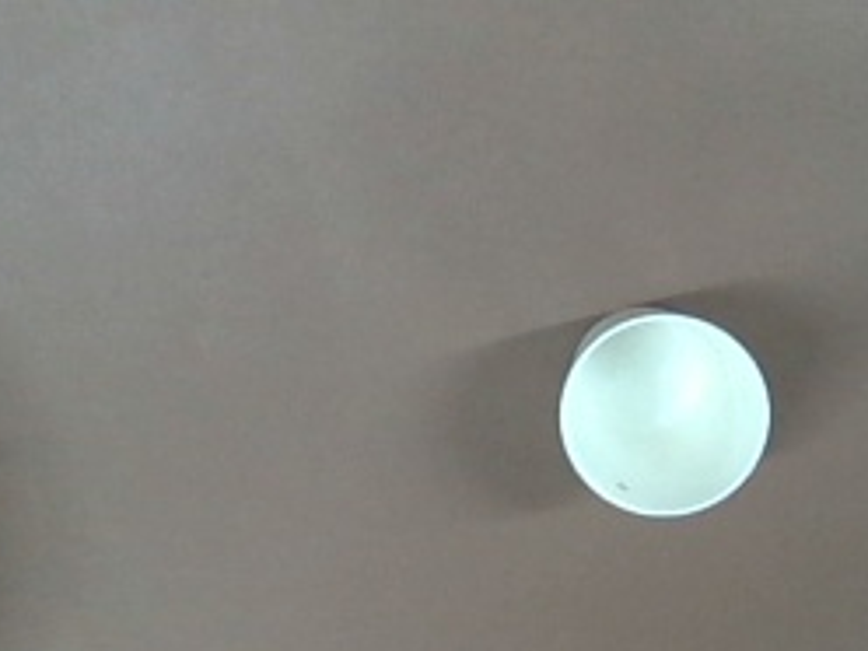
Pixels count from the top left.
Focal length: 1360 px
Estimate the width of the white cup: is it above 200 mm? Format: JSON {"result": false}
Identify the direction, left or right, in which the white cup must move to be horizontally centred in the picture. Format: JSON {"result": "left"}
